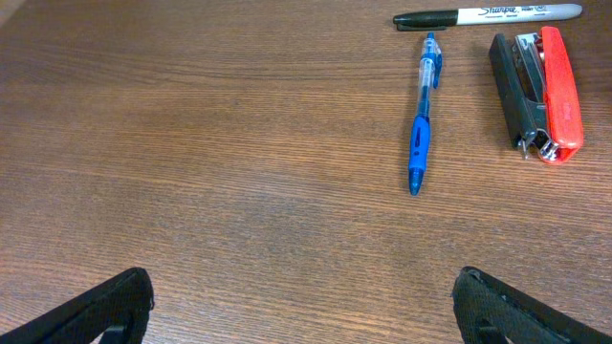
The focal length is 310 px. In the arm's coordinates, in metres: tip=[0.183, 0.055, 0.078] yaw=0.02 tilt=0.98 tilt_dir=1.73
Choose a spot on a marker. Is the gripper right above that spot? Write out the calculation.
Marker: at (427, 20)
Going straight down, the gripper lands at: (336, 311)
Gap right in the picture ≈ 0.085 m
Gap up in the picture ≈ 0.220 m
Picture right, in the arm's axes = (cos(yaw), sin(yaw)) = (cos(0.02), sin(0.02)) = (1.000, 0.020)
Picture up, in the arm's axes = (-sin(yaw), cos(yaw)) = (-0.020, 1.000)
Move = gap right · picture right + gap up · picture up = 0.085 · (1.000, 0.020) + 0.220 · (-0.020, 1.000) = (0.081, 0.222) m
Target = tip + move = (0.183, 0.055) + (0.081, 0.222) = (0.264, 0.277) m
Distance to move = √(0.081² + 0.222²) = 0.236 m
Lined up (within 0.02 m)? 0.236 ≥ 0.02, so no
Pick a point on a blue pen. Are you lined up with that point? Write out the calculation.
Blue pen: at (430, 67)
Going straight down, the gripper lands at: (336, 311)
Gap right in the picture ≈ 0.078 m
Gap up in the picture ≈ 0.167 m
Picture right, in the arm's axes = (cos(yaw), sin(yaw)) = (cos(0.02), sin(0.02)) = (1.000, 0.020)
Picture up, in the arm's axes = (-sin(yaw), cos(yaw)) = (-0.020, 1.000)
Move = gap right · picture right + gap up · picture up = 0.078 · (1.000, 0.020) + 0.167 · (-0.020, 1.000) = (0.075, 0.169) m
Target = tip + move = (0.183, 0.055) + (0.075, 0.169) = (0.258, 0.224) m
Distance to move = √(0.075² + 0.169²) = 0.185 m
Lined up (within 0.02 m)? 0.185 ≥ 0.02, so no
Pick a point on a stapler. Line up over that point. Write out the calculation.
Stapler: at (530, 60)
Going straight down, the gripper lands at: (336, 311)
Gap right in the picture ≈ 0.138 m
Gap up in the picture ≈ 0.152 m
Picture right, in the arm's axes = (cos(yaw), sin(yaw)) = (cos(0.02), sin(0.02)) = (1.000, 0.020)
Picture up, in the arm's axes = (-sin(yaw), cos(yaw)) = (-0.020, 1.000)
Move = gap right · picture right + gap up · picture up = 0.138 · (1.000, 0.020) + 0.152 · (-0.020, 1.000) = (0.135, 0.155) m
Target = tip + move = (0.183, 0.055) + (0.135, 0.155) = (0.318, 0.210) m
Distance to move = √(0.135² + 0.155²) = 0.206 m
Already lined up (within 0.02 m)? 0.206 ≥ 0.02, so no
